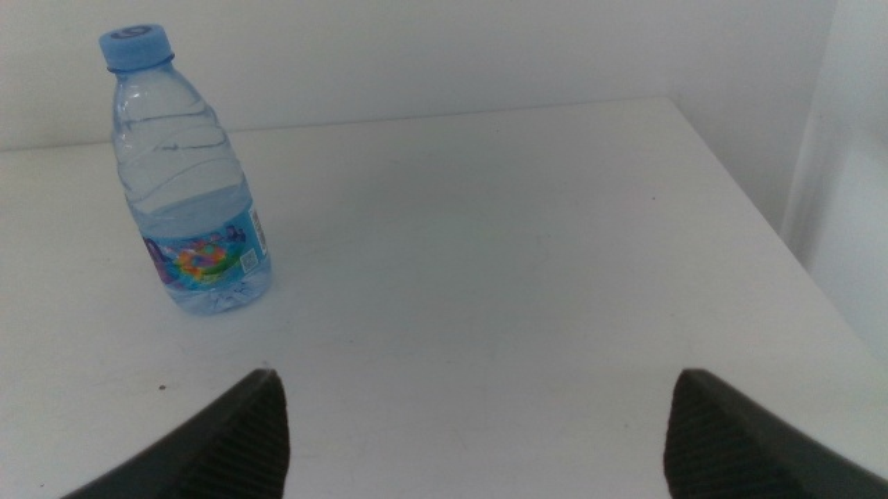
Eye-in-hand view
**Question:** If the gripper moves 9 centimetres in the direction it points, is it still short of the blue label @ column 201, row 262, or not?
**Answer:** yes

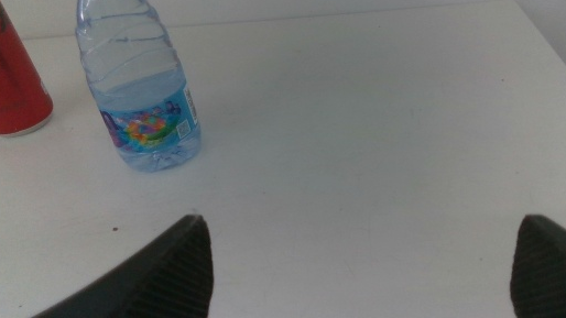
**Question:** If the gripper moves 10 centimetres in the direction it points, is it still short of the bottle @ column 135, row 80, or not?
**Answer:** yes

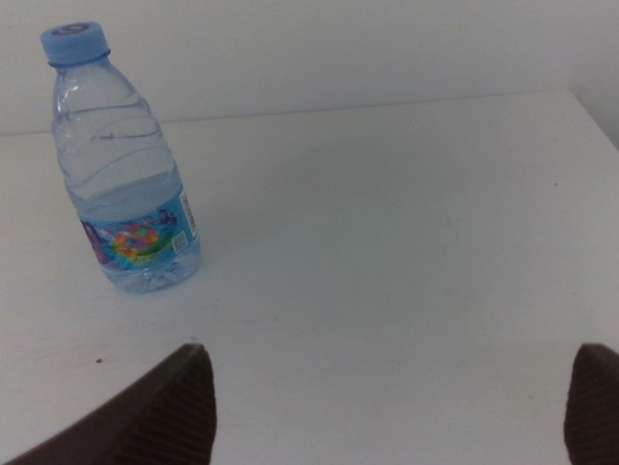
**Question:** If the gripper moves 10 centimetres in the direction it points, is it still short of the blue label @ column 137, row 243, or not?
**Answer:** yes

